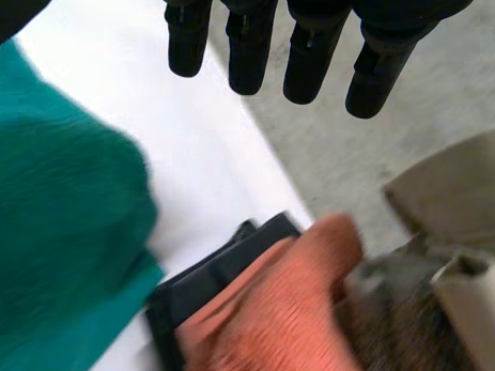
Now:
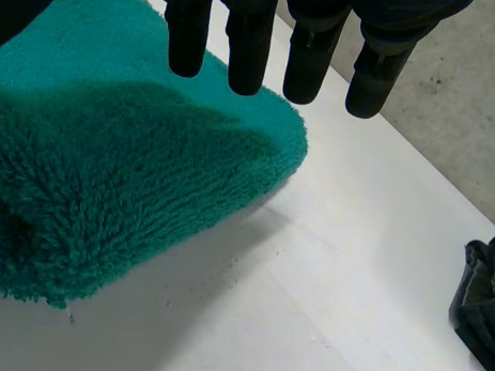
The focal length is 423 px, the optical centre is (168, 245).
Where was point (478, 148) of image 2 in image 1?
[308, 131]
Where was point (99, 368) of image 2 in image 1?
out of view
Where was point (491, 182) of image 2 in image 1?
[313, 169]
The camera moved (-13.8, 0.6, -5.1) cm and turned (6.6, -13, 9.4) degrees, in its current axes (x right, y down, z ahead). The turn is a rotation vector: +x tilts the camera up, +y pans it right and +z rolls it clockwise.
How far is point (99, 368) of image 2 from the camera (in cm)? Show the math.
Same point in image 1: out of view, so can't triangulate
Depth ≈ 13.1 cm
